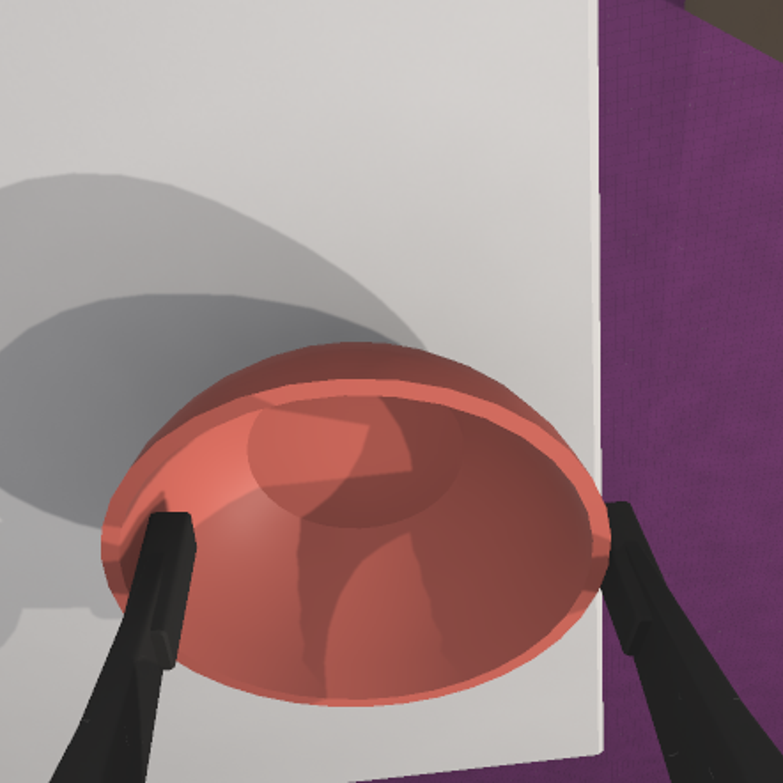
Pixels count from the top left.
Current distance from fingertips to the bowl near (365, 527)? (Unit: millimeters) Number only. 29
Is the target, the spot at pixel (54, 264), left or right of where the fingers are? left
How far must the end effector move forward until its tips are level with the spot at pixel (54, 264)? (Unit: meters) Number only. 0.02
